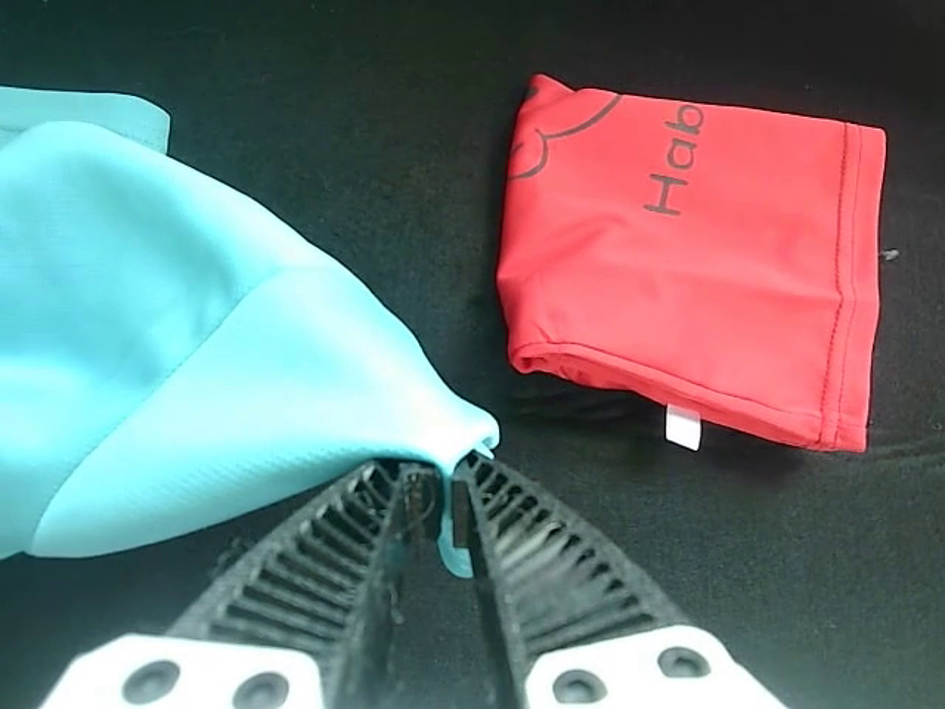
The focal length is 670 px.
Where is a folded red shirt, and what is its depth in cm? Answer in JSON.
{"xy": [694, 266], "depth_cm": 26.5}
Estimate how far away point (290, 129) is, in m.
0.28
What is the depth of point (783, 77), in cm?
34.1
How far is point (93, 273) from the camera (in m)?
0.18
